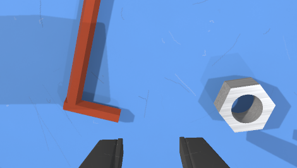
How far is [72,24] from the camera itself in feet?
0.487

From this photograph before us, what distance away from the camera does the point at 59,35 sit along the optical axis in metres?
0.150

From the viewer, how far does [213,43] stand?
0.151m

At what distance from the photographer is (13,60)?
15.5 centimetres

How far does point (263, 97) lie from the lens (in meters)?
0.145

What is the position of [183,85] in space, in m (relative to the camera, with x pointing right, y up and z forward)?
(0.020, 0.000, 0.158)

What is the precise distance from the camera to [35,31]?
15.0 centimetres

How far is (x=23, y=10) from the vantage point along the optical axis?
146 mm

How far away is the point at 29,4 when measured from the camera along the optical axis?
5.72 inches

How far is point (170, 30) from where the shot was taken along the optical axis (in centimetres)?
14.9
